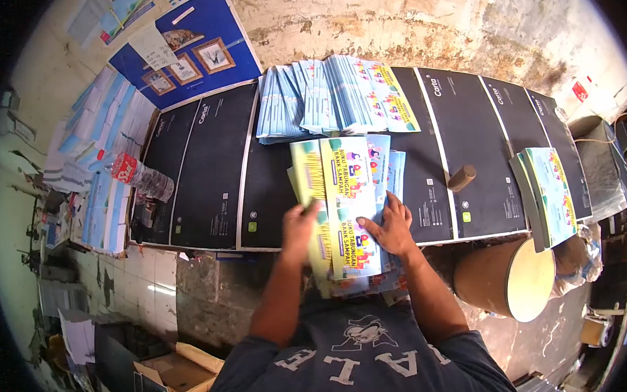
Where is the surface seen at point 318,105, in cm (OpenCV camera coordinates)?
(1.3, -25.2, 57.5)

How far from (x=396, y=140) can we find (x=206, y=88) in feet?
2.539

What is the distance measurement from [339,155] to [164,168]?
26.17 inches

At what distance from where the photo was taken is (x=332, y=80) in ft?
2.001

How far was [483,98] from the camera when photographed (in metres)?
0.549

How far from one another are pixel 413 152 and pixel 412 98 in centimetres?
19.8

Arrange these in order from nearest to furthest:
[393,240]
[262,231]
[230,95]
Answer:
[393,240] < [262,231] < [230,95]

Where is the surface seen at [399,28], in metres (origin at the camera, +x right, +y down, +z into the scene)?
(0.264, -0.532, 0.498)

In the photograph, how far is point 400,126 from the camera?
0.553m

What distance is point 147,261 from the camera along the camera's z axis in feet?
4.653

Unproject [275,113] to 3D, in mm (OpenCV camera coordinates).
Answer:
(-111, -241, 603)

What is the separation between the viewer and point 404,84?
0.610m

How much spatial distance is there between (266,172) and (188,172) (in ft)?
0.978

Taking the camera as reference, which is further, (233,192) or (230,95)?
(230,95)

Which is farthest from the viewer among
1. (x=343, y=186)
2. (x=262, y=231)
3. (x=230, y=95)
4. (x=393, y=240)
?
(x=230, y=95)

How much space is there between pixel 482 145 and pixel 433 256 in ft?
2.731

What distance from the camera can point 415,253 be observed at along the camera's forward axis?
0.386m

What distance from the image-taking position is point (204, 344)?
1.238m

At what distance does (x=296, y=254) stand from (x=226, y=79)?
28.62 inches

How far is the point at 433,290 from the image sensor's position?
339 millimetres

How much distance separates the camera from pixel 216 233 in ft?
1.889

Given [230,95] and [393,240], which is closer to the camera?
[393,240]
